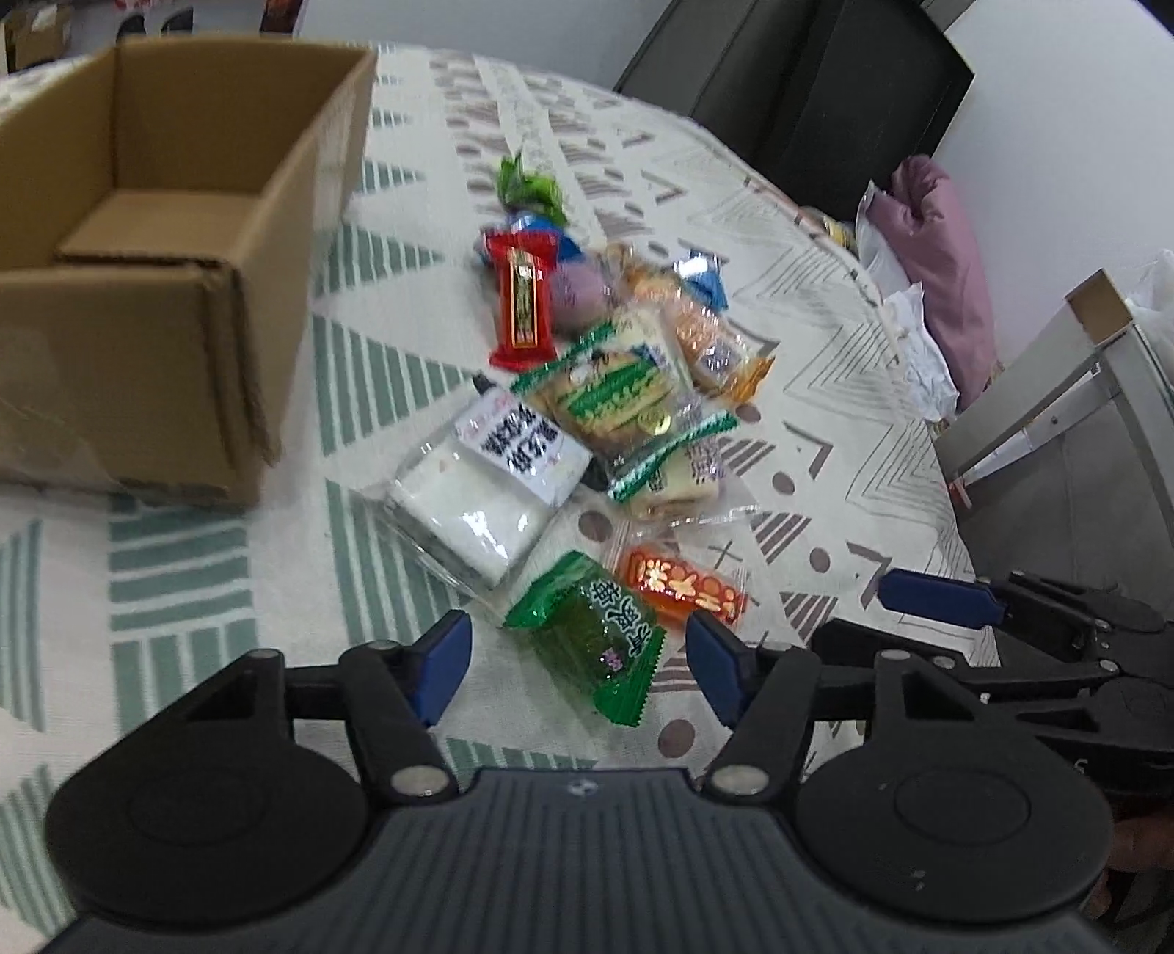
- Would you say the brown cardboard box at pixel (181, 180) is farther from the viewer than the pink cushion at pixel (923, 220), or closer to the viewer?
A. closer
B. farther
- A.
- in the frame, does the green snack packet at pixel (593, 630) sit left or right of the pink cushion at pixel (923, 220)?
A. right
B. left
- B.
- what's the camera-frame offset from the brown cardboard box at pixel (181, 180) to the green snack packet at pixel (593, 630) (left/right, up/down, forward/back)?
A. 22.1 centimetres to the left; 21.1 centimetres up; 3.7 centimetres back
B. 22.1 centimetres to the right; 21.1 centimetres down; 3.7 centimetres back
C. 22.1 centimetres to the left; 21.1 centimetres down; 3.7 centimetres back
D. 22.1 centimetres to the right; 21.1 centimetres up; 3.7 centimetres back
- B.
